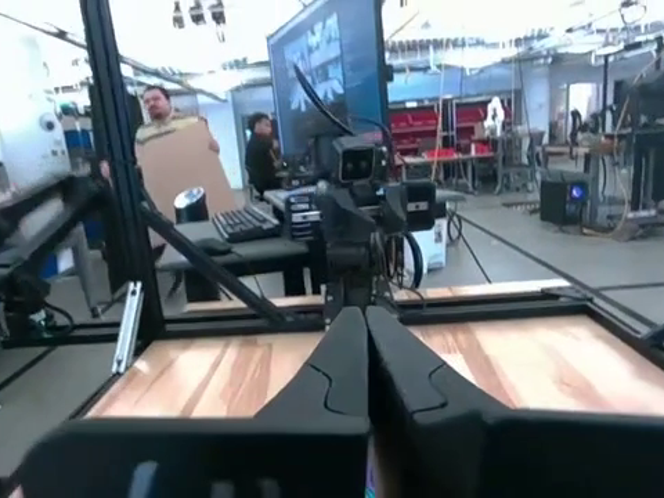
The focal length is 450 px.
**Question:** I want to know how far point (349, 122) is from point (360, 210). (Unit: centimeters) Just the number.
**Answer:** 71.2

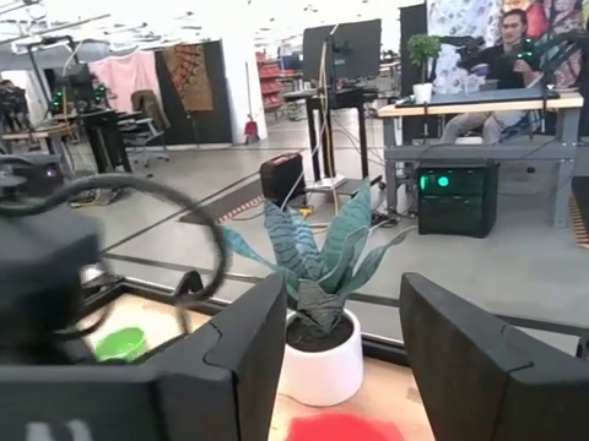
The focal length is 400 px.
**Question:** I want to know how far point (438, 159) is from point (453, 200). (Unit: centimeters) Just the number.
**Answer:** 35.0

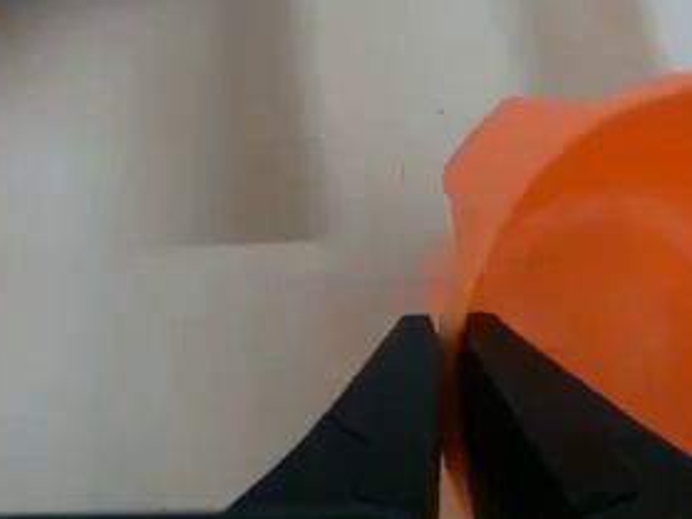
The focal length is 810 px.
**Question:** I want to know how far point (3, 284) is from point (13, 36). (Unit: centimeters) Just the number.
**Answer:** 5.7

